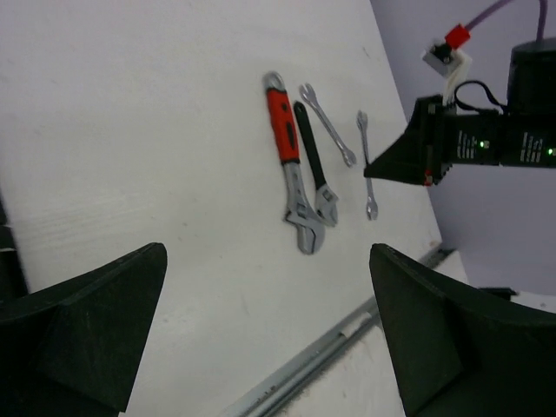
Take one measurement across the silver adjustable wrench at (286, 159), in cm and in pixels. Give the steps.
Physical size ≈ 24.7 cm
Edges: (263, 76), (312, 253)
Size in the image = √((312 - 263)² + (253 - 76)²) = 184 px
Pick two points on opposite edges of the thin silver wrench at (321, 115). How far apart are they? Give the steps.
Physical size ≈ 15.3 cm
Edges: (302, 85), (353, 165)
Size in the image = √((353 - 302)² + (165 - 85)²) = 95 px
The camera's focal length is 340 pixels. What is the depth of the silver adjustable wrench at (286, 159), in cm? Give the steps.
Distance from the camera = focal length × physical size / size in the image = 340 × 24.7 / 184 = 45.6 cm
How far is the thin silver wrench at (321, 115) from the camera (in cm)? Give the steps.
Distance from the camera = focal length × physical size / size in the image = 340 × 15.3 / 95 = 54.8 cm
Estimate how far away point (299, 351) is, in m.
0.407
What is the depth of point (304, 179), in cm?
47.7
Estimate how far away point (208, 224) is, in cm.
35.5
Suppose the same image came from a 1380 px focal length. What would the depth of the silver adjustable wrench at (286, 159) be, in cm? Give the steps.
Distance from the camera = focal length × physical size / size in the image = 1380 × 24.7 / 184 = 185.2 cm
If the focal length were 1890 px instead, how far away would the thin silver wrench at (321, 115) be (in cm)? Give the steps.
Distance from the camera = focal length × physical size / size in the image = 1890 × 15.3 / 95 = 304.4 cm
